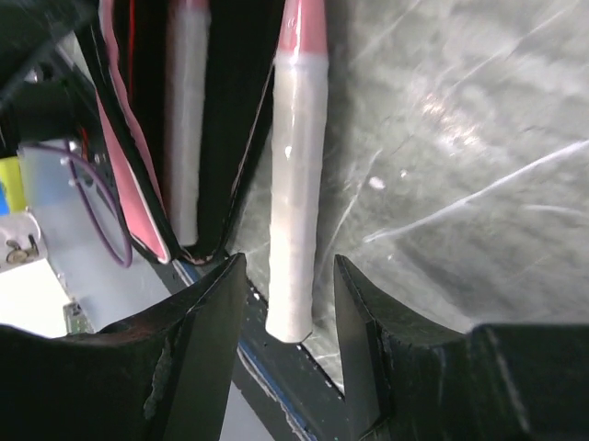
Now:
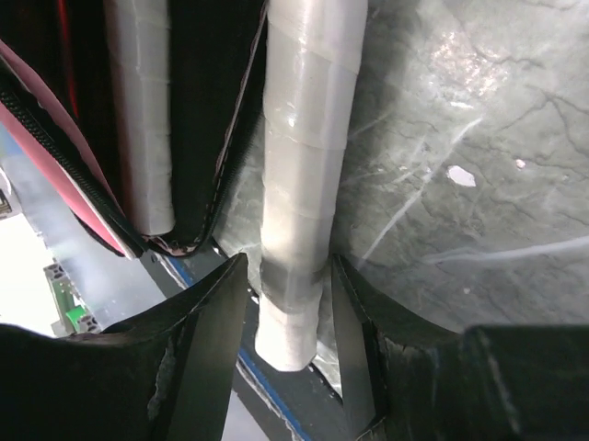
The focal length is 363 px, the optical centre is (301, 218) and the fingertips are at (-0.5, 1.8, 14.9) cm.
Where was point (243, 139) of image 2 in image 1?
[250, 170]
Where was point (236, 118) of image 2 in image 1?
[246, 155]
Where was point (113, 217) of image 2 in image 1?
[161, 219]
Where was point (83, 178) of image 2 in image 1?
[144, 181]
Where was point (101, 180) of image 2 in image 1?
[155, 187]
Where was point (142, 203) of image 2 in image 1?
[176, 218]
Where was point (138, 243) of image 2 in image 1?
[174, 247]
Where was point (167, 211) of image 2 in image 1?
[193, 228]
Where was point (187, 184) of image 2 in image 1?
[209, 206]
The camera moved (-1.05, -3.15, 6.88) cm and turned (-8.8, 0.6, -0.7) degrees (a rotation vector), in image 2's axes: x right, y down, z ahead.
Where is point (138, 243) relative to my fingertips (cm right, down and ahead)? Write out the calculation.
Same point in image 1: (174, 247)
Lens distortion: small
With the camera's turn undone = (174, 247) rotated by (8.8, -0.6, 0.7) degrees = (170, 190)
Disparity in y = 190 - 243 = -53 px
Pixels from centre = 190 - 218 = -28 px
Depth = (focal length × move down - pixels from centre × move ahead) / disparity = (363 × (-3.15) - (-28) × 6.88) / (-53) = (-1143.45 - (-192.64)) / (-53) = -950.81 / (-53) = 17.9 cm
Right of the camera = (x - centre x) × depth / focal length = (138 - 301) × 17.9 / 363 = -8.0 cm
Down from the camera = (y - centre y) × depth / focal length = (243 - 218) × 17.9 / 363 = 1.2 cm
Offset = (right, down, depth) - fingertips = (-8.0, 1.2, 17.9) - (-0.5, 1.8, 14.9) = (-7.5, -0.6, 3.0) cm
Would closing now pinch that exact spot? no
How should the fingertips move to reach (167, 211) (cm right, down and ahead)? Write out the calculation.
Same point in image 1: (193, 228)
Lens distortion: small
With the camera's turn undone = (193, 228) rotated by (8.8, -0.6, 0.7) degrees = (188, 171)
Disparity in y = 171 - 211 = -40 px
Pixels from centre = 171 - 218 = -47 px
Depth = (focal length × move down - pixels from centre × move ahead) / disparity = (363 × (-3.15) - (-47) × 6.88) / (-40) = (-1143.45 - (-323.36)) / (-40) = -820.09 / (-40) = 20.5 cm
Right of the camera = (x - centre x) × depth / focal length = (167 - 301) × 20.5 / 363 = -7.6 cm
Down from the camera = (y - centre y) × depth / focal length = (211 - 218) × 20.5 / 363 = -0.4 cm
Offset = (right, down, depth) - fingertips = (-7.6, -0.4, 20.5) - (-0.5, 1.8, 14.9) = (-7.1, -2.2, 5.6) cm
Would closing now pinch that exact spot? no
